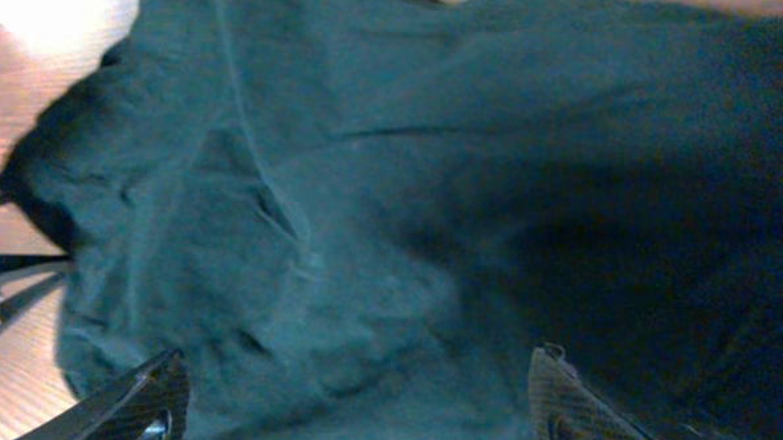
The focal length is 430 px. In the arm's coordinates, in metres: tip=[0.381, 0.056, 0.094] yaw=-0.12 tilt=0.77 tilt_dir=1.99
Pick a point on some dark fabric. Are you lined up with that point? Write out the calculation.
Dark fabric: at (368, 187)
Spot straight below the gripper: (460, 353)
Offset right in the picture ≈ -0.039 m
Offset up in the picture ≈ 0.076 m
Picture right, in the arm's axes = (cos(yaw), sin(yaw)) = (cos(-0.12), sin(-0.12)) = (0.993, -0.120)
Picture up, in the arm's axes = (-sin(yaw), cos(yaw)) = (0.120, 0.993)
Move = offset right × picture right + offset up × picture up = -0.039 × (0.993, -0.120) + 0.076 × (0.120, 0.993) = (-0.030, 0.080) m
Target = tip + move = (0.381, 0.056) + (-0.030, 0.080) = (0.351, 0.136) m
Length of the move = √((-0.030)² + 0.080²) = 0.085 m
Lined up (within 0.02 m)? 0.085 ≥ 0.02, so no
